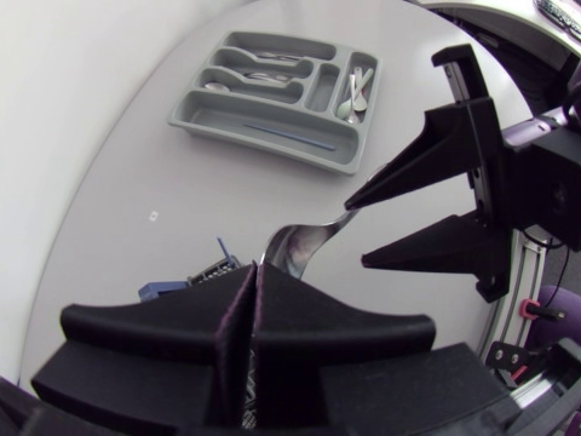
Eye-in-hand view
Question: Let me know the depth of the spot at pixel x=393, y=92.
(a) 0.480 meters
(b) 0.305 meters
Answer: a

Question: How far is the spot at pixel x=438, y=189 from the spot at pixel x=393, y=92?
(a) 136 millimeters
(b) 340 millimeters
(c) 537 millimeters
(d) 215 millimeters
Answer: d

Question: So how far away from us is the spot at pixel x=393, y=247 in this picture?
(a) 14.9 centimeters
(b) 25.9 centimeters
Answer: a

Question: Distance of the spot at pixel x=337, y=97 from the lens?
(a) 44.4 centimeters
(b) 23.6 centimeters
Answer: a

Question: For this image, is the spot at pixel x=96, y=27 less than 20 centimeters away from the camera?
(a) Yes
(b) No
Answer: b

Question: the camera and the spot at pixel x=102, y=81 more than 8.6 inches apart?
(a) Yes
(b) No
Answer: a

